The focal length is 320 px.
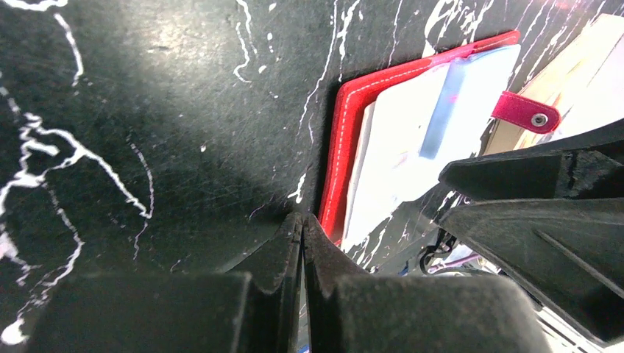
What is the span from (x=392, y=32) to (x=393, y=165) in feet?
0.224

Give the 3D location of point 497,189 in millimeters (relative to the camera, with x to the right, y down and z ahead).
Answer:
(104, 5, 172)

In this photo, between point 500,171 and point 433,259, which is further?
point 433,259

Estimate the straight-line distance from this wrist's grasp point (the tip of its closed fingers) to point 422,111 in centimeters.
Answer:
8.3

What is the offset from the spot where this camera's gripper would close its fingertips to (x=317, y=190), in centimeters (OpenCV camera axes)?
(0.8, -1.2, 0.1)

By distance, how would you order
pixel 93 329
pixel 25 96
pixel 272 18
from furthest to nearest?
pixel 272 18 > pixel 25 96 > pixel 93 329

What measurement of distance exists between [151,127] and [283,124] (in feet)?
0.146

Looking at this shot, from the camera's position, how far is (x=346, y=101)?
0.118 metres

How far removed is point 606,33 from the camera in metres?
0.302

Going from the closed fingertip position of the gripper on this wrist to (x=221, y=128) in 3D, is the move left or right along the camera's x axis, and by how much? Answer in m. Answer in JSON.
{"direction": "left", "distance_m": 0.023}

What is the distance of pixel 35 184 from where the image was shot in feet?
0.234

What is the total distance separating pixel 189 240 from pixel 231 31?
72mm

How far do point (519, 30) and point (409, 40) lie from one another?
0.122m

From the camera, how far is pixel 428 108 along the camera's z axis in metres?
0.168

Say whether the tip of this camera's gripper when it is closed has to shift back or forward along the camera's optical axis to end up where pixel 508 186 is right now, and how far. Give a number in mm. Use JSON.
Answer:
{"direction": "forward", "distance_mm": 20}

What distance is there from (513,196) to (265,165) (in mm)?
139

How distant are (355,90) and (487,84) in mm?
122

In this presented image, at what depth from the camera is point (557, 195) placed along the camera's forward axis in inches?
6.42

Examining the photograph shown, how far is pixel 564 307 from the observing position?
13.7 centimetres

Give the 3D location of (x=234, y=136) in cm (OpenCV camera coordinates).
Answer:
(-2.3, -1.4, 10.1)

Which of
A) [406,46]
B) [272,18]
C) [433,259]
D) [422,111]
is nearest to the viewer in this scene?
[272,18]

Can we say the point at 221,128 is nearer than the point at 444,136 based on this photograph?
Yes

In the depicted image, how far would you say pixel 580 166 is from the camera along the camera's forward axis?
0.503 feet

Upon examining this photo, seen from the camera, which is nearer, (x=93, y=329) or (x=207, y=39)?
(x=93, y=329)

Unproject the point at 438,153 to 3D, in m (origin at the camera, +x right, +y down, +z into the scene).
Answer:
(0.082, -0.016, 0.196)

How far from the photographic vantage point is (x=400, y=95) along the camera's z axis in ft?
0.453

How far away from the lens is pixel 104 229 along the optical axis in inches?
3.49
